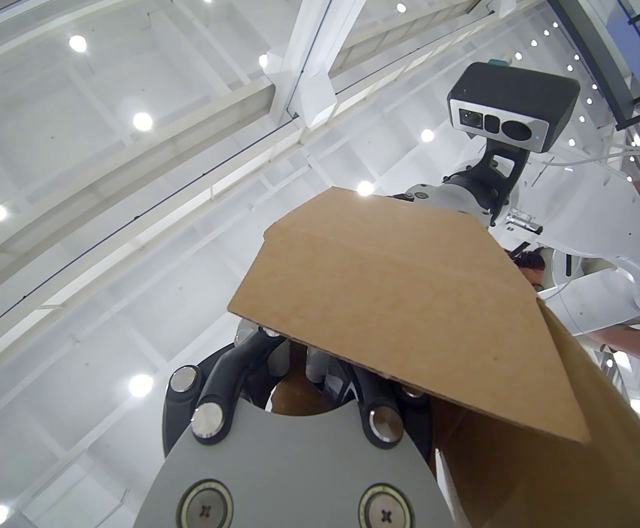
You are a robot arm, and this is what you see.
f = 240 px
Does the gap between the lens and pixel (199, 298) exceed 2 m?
Yes

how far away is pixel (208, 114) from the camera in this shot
From the viewpoint of this photo, pixel (208, 114) is 2.95 m away.

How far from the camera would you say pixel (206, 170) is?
Pixel (206, 170) sits 3.40 m from the camera.

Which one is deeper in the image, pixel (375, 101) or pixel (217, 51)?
Ranking pixel (217, 51) and pixel (375, 101) by depth, the farther comes out as pixel (375, 101).

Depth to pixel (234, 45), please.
In this image, the depth of pixel (234, 45) is roughly 3.39 m.

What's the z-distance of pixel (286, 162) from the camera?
Judging by eye, pixel (286, 162) is 3.73 m from the camera.

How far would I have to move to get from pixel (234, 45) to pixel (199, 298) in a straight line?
Pixel (234, 45) and pixel (199, 298) sit about 3.76 m from each other.

